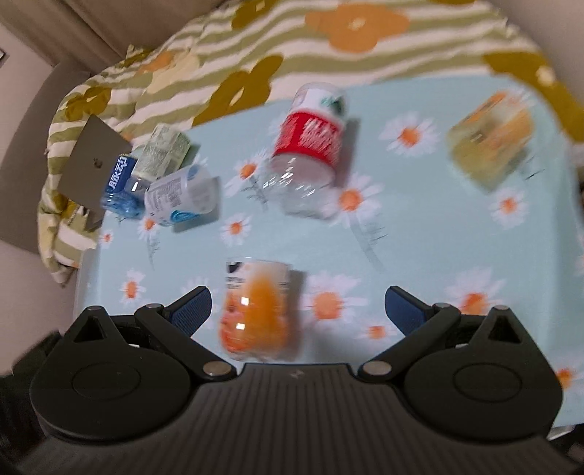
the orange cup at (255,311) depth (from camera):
0.20 metres
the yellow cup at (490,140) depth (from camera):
0.17 metres
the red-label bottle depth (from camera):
0.23 metres
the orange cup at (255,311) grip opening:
0.05 metres
